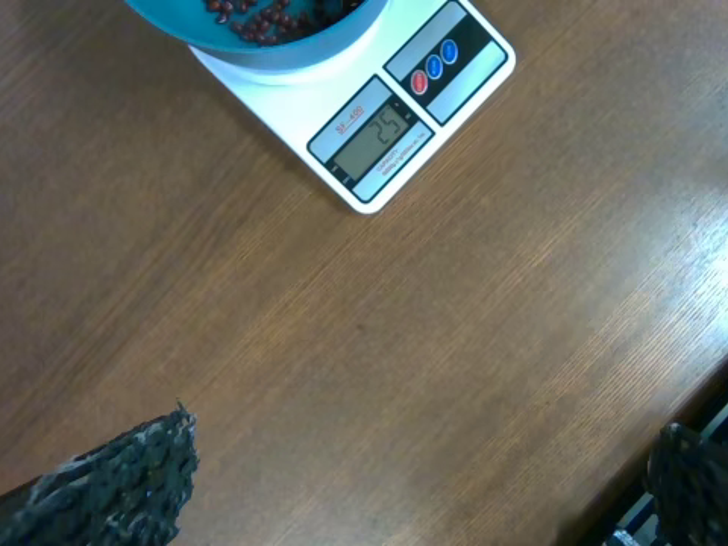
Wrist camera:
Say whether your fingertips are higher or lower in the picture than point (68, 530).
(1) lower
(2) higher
2
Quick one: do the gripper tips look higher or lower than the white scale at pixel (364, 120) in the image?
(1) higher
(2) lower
2
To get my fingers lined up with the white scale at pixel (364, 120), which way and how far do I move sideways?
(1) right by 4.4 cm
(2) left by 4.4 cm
2
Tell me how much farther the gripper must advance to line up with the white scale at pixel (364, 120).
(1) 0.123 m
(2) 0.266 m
2
